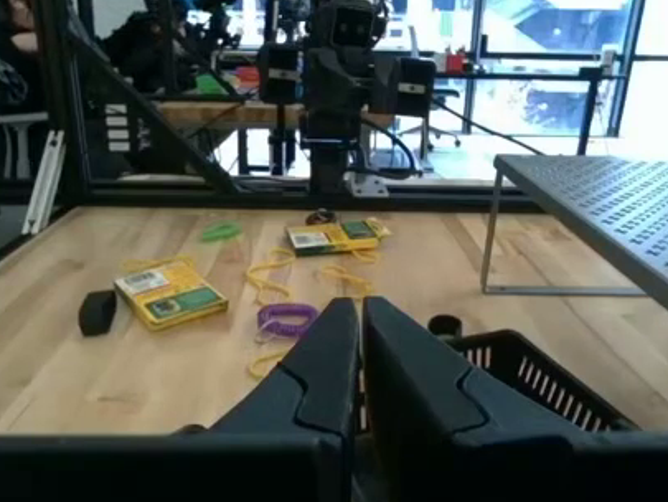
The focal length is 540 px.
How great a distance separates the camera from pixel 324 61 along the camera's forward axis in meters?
0.555

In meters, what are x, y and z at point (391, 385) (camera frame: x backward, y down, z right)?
(-0.083, 0.021, 0.009)

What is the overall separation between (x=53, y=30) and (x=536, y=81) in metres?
3.444

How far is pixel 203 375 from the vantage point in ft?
1.312

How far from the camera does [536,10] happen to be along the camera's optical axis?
337.7 cm

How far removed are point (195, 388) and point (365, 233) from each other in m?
0.319

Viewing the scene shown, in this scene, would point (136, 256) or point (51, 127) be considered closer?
point (136, 256)

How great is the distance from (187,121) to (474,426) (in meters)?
1.875

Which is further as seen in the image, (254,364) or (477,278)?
(477,278)

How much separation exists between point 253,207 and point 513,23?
324.1 cm

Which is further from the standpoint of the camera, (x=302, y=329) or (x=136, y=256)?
(x=136, y=256)

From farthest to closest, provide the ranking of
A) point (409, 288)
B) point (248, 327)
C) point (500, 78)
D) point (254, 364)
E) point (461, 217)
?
point (500, 78), point (461, 217), point (409, 288), point (248, 327), point (254, 364)

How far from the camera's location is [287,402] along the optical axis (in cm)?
6.5

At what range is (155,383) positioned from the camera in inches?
15.28

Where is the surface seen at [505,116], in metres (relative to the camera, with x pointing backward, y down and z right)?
(-3.656, -0.915, 1.163)

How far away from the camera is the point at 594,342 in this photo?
1.500 feet

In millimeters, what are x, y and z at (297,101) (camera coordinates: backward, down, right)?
(-581, -163, -40)

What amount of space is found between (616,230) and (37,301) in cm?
48.3

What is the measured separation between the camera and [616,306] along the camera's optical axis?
51.7 centimetres

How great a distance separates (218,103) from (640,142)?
3.104 m

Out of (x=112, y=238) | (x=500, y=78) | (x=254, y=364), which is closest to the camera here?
(x=254, y=364)

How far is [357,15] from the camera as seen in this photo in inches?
22.16

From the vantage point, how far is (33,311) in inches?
18.74
